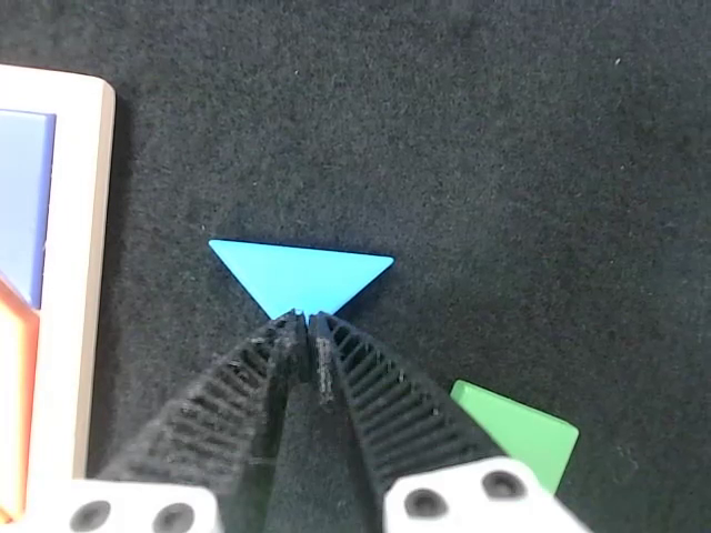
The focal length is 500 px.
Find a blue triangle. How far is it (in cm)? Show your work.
Pixel: (287, 278)
Edge pixels: (295, 308), (301, 248)
Size in pixels = √((301 - 295)² + (308 - 248)²) = 60 px
True size ≈ 1.6 cm
Distance = focal length · true size / size in pixels = 500 · 1.6 / 60 = 13.3 cm
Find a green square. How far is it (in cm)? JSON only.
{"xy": [539, 439], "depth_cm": 13.9}
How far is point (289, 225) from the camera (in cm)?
13.9
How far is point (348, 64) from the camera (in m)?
0.14
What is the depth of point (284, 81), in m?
0.14
